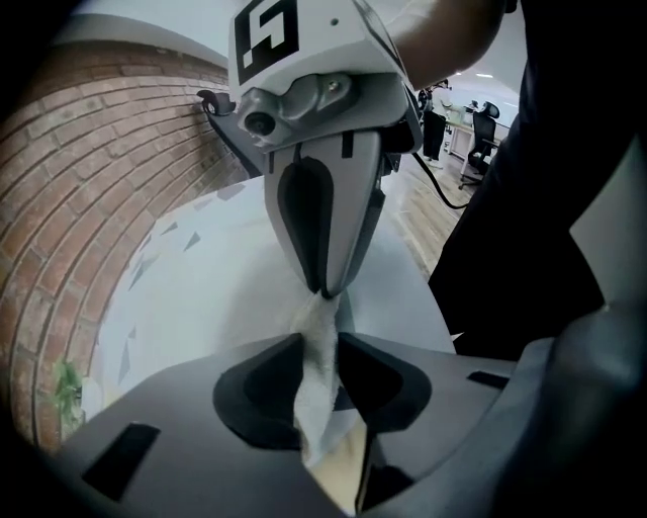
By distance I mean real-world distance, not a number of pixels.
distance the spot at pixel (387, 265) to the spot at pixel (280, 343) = 11.7cm
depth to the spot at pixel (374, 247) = 15.8cm
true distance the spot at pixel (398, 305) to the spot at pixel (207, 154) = 100.9cm
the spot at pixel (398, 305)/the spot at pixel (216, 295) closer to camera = The spot at pixel (398, 305)
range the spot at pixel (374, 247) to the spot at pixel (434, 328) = 9.6cm
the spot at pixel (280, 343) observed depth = 8.9cm
